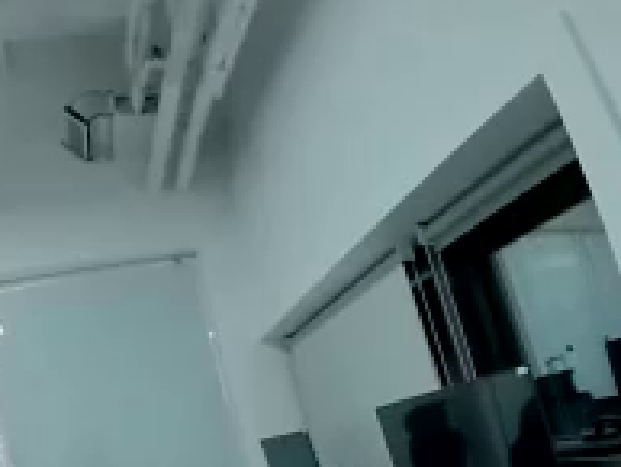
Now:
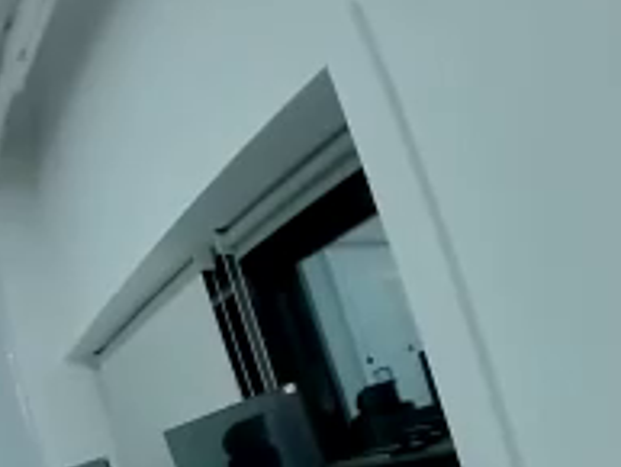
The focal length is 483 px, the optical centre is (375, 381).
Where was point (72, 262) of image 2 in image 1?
[271, 253]
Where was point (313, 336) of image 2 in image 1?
[508, 323]
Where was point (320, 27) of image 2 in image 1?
[528, 37]
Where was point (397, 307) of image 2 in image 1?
[589, 297]
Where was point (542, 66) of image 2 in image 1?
out of view
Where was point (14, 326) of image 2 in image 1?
[215, 310]
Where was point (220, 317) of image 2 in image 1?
[420, 304]
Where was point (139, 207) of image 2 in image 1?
[345, 203]
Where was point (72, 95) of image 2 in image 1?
[267, 99]
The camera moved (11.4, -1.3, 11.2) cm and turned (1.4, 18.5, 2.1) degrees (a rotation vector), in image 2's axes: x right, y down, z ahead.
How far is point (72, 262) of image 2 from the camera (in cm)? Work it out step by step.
Match in image 1: (271, 253)
Lens distortion: too large to triangulate
Depth ~ 197.8 cm
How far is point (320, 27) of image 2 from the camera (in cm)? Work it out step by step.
Match in image 1: (528, 37)
Lens distortion: too large to triangulate
Depth ~ 84.0 cm
